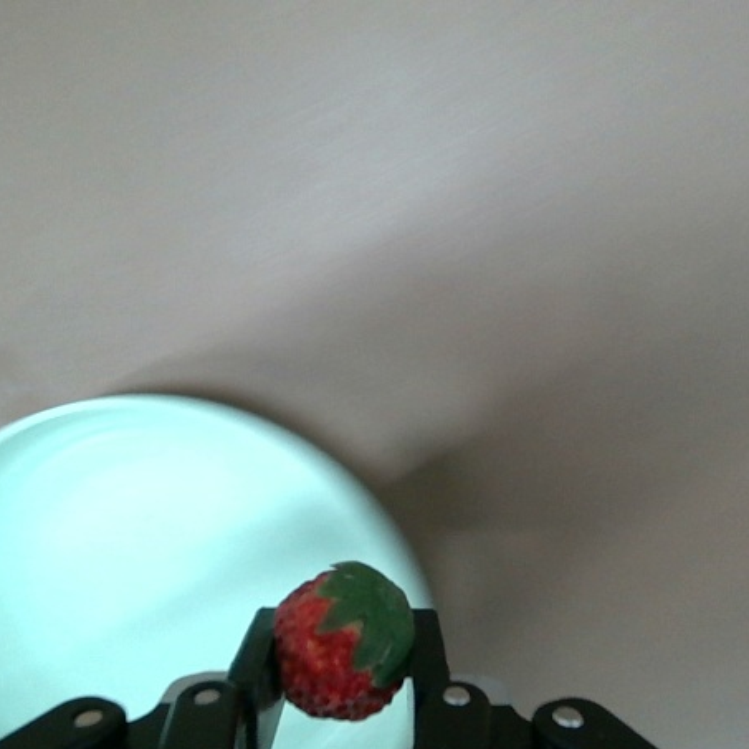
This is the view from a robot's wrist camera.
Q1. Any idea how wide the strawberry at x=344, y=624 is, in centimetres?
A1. 2.9 centimetres

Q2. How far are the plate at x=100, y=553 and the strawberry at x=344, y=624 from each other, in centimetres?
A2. 15.6 centimetres

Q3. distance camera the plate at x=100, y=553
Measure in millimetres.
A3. 250 millimetres

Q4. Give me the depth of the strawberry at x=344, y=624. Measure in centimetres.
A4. 13.3 centimetres

